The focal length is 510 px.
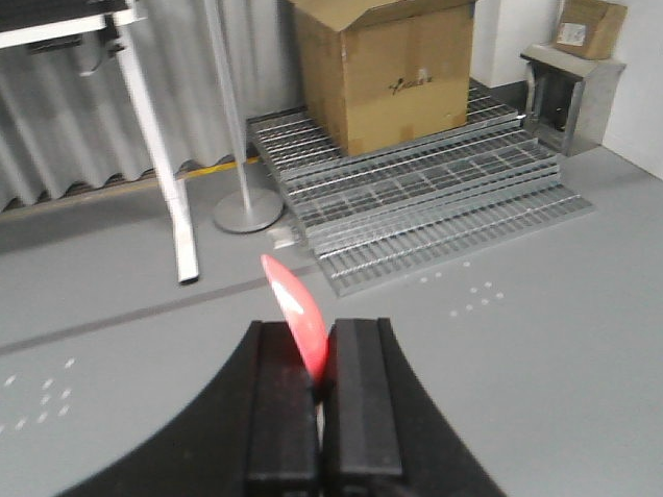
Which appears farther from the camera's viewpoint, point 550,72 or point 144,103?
point 550,72

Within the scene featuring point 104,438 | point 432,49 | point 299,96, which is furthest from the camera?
point 299,96

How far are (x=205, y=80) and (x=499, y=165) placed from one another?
1.177 metres

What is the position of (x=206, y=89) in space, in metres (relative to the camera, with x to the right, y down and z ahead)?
(-0.502, -0.644, 2.039)

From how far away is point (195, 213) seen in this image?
1968 mm

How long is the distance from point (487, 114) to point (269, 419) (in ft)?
6.795

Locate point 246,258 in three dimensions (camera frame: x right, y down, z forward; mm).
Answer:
(-287, 35, 1735)

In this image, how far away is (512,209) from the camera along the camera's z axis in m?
1.821

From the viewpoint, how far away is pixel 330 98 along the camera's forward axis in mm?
1788

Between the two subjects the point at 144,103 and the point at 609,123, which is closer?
the point at 144,103

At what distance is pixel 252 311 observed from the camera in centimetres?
154.4

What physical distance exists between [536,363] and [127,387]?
3.479ft

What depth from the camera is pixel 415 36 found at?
5.321 ft

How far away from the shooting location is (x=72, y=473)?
1195 millimetres

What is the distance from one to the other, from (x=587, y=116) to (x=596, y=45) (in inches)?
10.39

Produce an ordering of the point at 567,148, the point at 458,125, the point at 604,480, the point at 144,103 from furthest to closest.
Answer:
the point at 567,148
the point at 458,125
the point at 144,103
the point at 604,480

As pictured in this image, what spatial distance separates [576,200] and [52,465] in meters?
1.775

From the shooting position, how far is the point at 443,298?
60.57 inches

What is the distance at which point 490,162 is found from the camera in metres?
1.860

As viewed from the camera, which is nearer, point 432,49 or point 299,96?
point 432,49

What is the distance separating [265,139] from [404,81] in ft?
1.968

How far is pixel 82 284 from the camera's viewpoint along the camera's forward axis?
1694 millimetres

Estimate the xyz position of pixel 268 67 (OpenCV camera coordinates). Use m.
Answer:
(-0.270, -0.780, 2.173)
